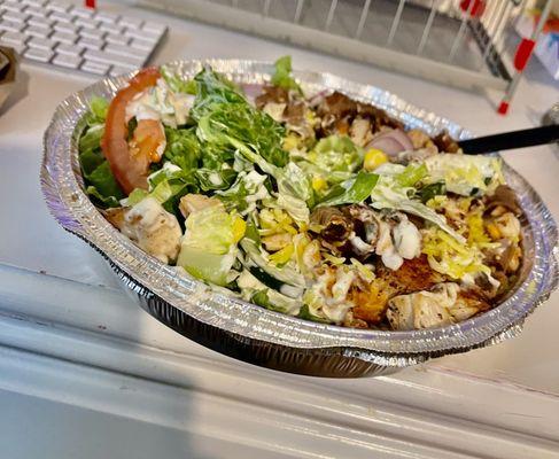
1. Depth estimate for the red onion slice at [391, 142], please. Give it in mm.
Estimated at 476 mm.
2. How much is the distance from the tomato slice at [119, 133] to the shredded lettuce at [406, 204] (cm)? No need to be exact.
I get 14 cm.
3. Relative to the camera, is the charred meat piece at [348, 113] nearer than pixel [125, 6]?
Yes
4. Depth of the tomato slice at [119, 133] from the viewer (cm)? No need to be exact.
Depth: 43 cm.
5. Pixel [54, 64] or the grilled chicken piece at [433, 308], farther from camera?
The farther one is pixel [54, 64].
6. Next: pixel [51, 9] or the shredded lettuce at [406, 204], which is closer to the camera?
Going with the shredded lettuce at [406, 204].
